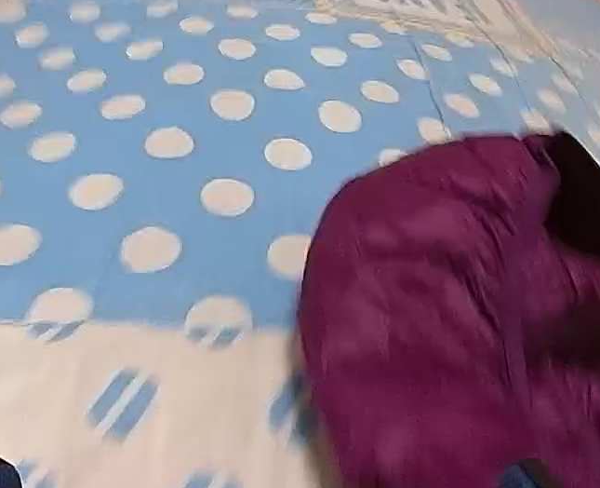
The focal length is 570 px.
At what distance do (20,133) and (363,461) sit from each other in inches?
11.58

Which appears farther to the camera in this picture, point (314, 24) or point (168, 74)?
point (314, 24)

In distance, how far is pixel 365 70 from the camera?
45.9 centimetres

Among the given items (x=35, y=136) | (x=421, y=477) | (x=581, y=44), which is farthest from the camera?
(x=581, y=44)

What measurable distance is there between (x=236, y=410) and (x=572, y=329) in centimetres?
15.0

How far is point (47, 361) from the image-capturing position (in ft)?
0.743

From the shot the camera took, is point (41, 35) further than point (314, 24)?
No

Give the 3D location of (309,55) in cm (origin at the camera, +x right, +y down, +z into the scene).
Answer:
(0.9, -15.8, 46.4)

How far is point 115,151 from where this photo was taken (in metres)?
0.335

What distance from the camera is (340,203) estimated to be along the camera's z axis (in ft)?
0.837

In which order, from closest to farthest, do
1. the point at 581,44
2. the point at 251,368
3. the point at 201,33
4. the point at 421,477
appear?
1. the point at 421,477
2. the point at 251,368
3. the point at 201,33
4. the point at 581,44

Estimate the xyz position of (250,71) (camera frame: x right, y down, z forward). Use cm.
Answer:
(-3.6, -13.4, 42.9)

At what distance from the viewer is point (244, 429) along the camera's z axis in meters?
0.223

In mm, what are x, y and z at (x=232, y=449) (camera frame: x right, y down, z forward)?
(-26, 81, 216)

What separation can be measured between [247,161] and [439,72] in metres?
0.234

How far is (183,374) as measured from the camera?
23.6 cm

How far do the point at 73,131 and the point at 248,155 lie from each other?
4.54 inches

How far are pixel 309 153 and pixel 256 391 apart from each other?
175 mm

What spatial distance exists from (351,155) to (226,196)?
0.095 metres

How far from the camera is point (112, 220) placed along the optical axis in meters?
0.293

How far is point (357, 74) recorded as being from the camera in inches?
17.78

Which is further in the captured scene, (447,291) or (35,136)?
(35,136)

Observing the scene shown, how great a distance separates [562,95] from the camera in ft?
1.694
